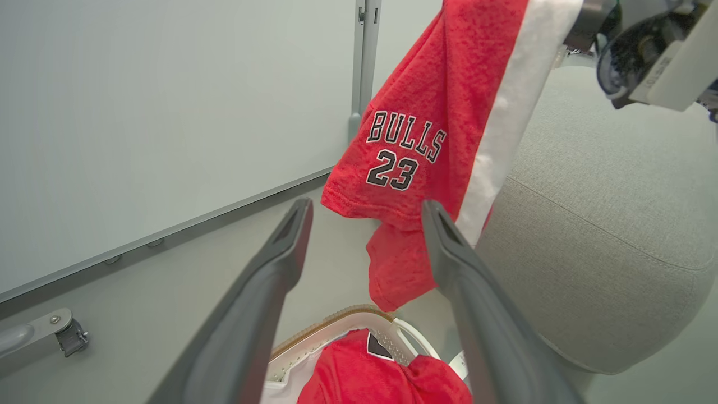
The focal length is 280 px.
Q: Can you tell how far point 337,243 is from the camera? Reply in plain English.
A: Relative to the camera, point 337,243 sits at a depth of 728 mm.
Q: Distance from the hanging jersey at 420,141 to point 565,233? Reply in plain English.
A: Point 565,233 and the hanging jersey at 420,141 are 329 mm apart.
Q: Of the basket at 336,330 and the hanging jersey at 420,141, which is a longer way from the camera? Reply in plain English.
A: Ranking the basket at 336,330 and the hanging jersey at 420,141 by depth, the farther comes out as the basket.
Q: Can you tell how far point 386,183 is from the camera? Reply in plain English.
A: Point 386,183 lies at roughly 220 mm from the camera.
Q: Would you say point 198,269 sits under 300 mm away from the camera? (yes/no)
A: no
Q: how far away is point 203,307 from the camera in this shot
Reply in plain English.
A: The distance from the camera to point 203,307 is 565 mm.
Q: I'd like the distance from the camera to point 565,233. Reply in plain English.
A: Judging by eye, point 565,233 is 388 mm from the camera.
